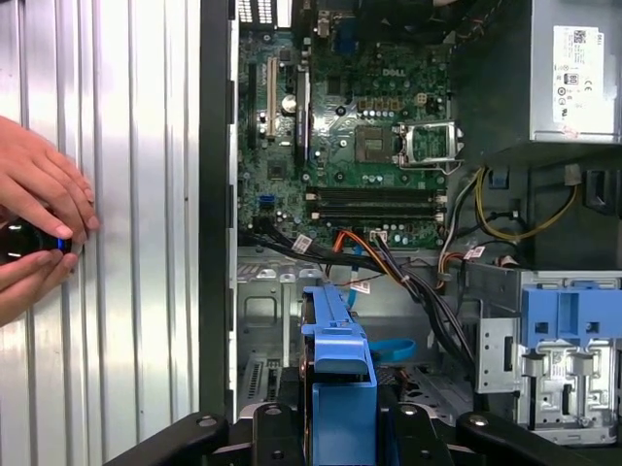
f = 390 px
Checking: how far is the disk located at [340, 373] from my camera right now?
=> Approximately 0.127 meters
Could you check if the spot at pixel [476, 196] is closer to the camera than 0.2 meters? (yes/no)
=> No
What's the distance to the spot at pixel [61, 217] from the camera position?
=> Approximately 0.402 meters
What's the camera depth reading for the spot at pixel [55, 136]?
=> Approximately 0.435 meters
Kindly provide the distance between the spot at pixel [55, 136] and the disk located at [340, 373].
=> Approximately 0.458 meters
